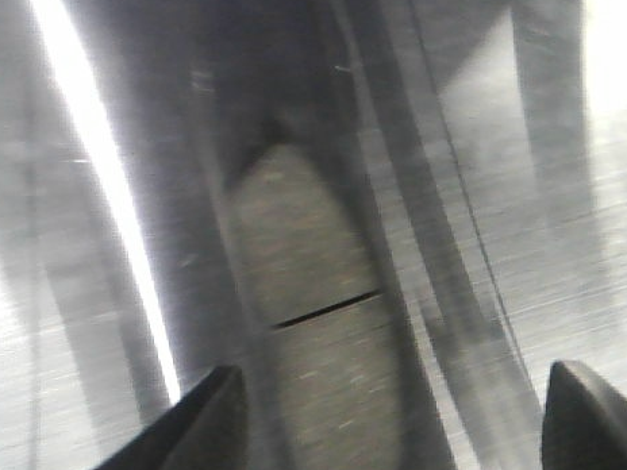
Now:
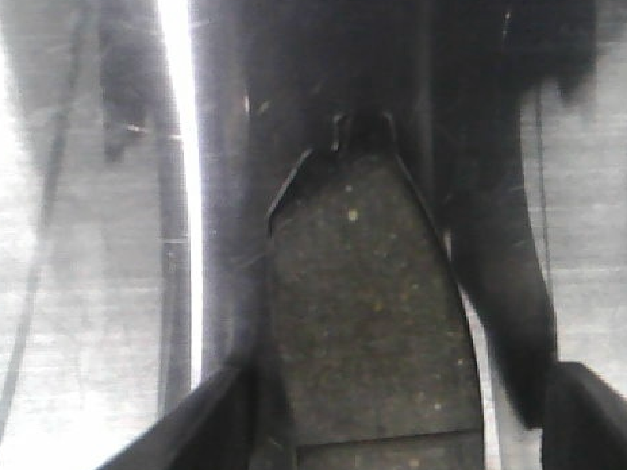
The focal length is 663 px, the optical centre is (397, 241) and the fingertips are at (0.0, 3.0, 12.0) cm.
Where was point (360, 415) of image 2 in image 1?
[303, 298]
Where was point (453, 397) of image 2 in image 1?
[355, 274]
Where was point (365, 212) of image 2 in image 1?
[277, 173]
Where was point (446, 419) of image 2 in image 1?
[354, 288]
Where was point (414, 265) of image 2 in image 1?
[314, 196]
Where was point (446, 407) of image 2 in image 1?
[353, 281]
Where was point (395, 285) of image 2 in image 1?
[305, 212]
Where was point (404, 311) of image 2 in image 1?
[314, 226]
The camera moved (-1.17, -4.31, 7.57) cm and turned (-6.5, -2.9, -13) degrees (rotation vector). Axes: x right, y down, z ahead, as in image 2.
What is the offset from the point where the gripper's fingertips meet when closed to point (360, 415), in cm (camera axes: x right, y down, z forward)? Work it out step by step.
Match in image 1: (303, 298)
Lens distortion: small
Without the rotation = (303, 298) rotated by (6.5, 2.9, 13) degrees = (335, 205)
Disparity in y = 205 − 415 = -210 px
Pixels from centre = 205 − 241 = -36 px
Depth = (focal length × move down − pixels from centre × move ahead) ÷ disparity = (663 × (-4.31) − (-36) × 7.57) ÷ (-210) = (-2857.53 − (-272.52)) ÷ (-210) = -2585.01 ÷ (-210) = 12.3 cm
Right of the camera = (x − centre x) × depth ÷ focal length = (360 − 397) × 12.3 ÷ 663 = -0.7 cm
Down from the camera = (y − centre y) × depth ÷ focal length = (415 − 241) × 12.3 ÷ 663 = 3.2 cm
Offset = (right, down, depth) − fingertips = (-0.7, 3.2, 12.3) − (0.0, 3.0, 12.0) = (-0.7, 0.2, 0.3) cm
Between the fingers? yes
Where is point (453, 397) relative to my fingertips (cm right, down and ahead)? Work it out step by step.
Match in image 1: (355, 274)
Lens distortion: small
Without the rotation = (355, 274) rotated by (6.5, 2.9, 13) degrees = (390, 193)
Disparity in y = 193 − 397 = -204 px
Pixels from centre = 193 − 241 = -48 px
Depth = (focal length × move down − pixels from centre × move ahead) ÷ disparity = (663 × (-4.31) − (-48) × 7.57) ÷ (-204) = (-2857.53 − (-363.36)) ÷ (-204) = -2494.17 ÷ (-204) = 12.2 cm
Right of the camera = (x − centre x) × depth ÷ focal length = (453 − 397) × 12.2 ÷ 663 = 1.0 cm
Down from the camera = (y − centre y) × depth ÷ focal length = (397 − 241) × 12.2 ÷ 663 = 2.9 cm
Offset = (right, down, depth) − fingertips = (1.0, 2.9, 12.2) − (0.0, 3.0, 12.0) = (1.0, -0.1, 0.2) cm
Between the fingers? yes
